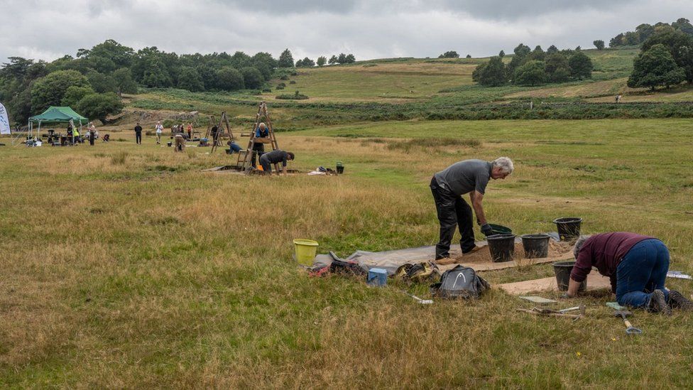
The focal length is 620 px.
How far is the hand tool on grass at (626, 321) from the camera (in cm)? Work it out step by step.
Opposite edges: (617, 311), (636, 334)
Real size: about 29.3 cm
Size in the image = sqrt((636 - 617)^2 + (334 - 311)^2) = 30 px
Distance from the camera = focal length * real size / size in the image = 620 * 29.3 / 30 = 605.5 cm
